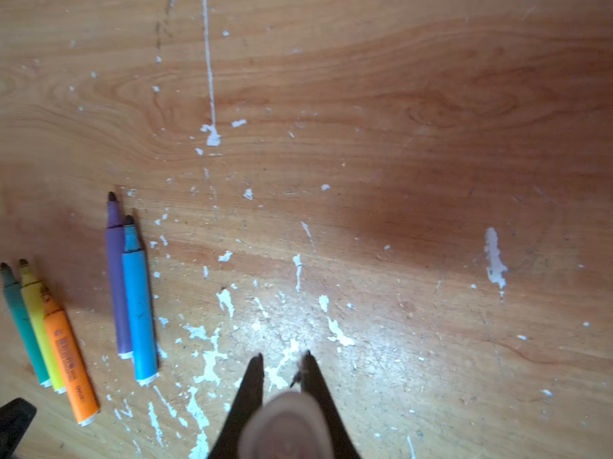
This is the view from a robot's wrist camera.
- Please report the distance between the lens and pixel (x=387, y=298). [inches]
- 6.0 inches
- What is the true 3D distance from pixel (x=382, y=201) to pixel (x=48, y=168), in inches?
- 11.2 inches
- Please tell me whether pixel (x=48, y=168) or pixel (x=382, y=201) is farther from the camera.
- pixel (x=48, y=168)
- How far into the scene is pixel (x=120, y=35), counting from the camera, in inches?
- 6.9 inches
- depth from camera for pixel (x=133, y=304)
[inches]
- 7.3 inches
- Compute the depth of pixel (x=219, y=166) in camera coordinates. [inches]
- 6.6 inches
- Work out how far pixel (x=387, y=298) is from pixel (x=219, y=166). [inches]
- 5.1 inches
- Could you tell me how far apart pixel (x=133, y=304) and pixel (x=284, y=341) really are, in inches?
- 4.7 inches
